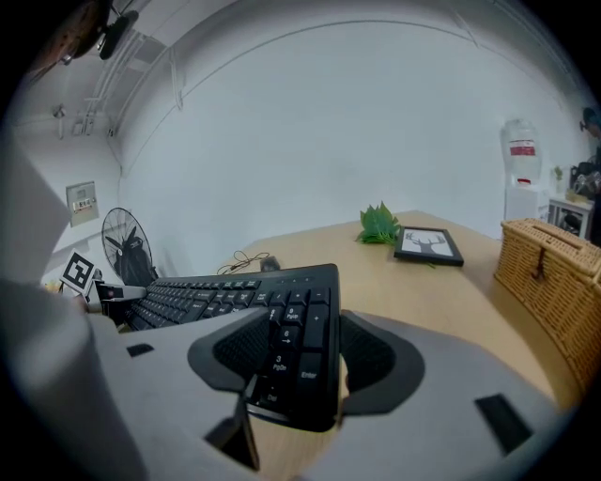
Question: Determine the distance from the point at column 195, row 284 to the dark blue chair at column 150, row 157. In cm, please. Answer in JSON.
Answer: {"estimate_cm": null}

Question: Could you check if the keyboard at column 235, row 287 is closer to the camera than 8 cm? Answer in JSON.
Answer: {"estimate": false}

